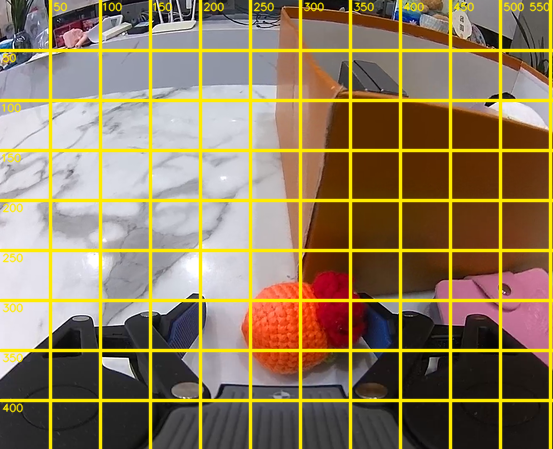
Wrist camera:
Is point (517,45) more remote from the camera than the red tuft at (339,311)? Yes
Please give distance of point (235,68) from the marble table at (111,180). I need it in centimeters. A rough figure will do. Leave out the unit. 117
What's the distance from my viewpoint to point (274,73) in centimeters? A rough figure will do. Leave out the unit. 124
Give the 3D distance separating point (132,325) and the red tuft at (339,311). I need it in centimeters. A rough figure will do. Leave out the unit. 7
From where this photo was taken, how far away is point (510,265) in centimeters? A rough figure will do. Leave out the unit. 16
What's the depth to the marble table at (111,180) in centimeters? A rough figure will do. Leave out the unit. 24
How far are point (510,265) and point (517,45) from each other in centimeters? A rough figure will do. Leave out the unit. 194
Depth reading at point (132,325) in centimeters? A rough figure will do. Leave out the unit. 9
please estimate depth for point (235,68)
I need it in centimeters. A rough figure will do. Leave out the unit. 122
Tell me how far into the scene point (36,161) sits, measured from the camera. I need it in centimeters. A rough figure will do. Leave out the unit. 26
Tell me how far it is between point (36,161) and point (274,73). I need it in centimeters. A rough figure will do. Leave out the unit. 117
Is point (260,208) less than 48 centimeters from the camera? Yes
